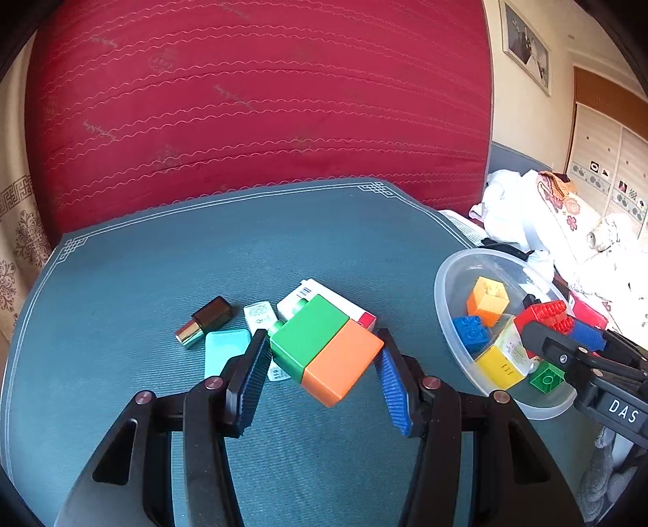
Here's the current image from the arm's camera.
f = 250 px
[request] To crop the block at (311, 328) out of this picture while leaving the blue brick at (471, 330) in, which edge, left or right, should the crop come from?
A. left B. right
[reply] A
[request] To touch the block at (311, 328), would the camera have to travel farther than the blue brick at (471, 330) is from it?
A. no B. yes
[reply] A
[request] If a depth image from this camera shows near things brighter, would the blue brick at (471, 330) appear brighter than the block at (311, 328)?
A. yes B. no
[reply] B
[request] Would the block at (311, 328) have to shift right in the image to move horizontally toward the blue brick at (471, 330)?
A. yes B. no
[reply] A
